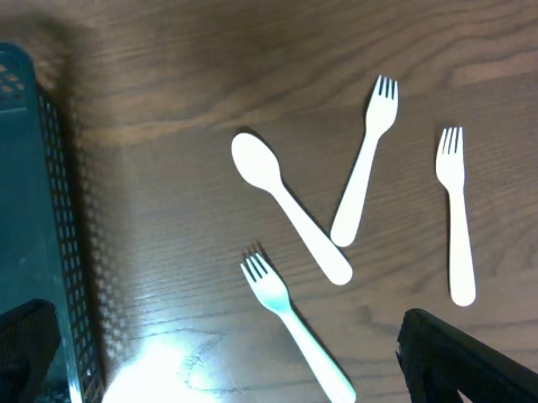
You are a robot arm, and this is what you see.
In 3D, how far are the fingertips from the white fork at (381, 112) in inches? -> 11.4
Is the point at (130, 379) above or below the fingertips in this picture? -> below
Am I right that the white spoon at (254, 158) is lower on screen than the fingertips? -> no
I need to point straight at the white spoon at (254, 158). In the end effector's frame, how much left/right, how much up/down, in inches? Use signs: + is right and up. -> 1.0, -1.1
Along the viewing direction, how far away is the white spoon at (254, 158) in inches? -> 12.4
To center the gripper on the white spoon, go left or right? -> right
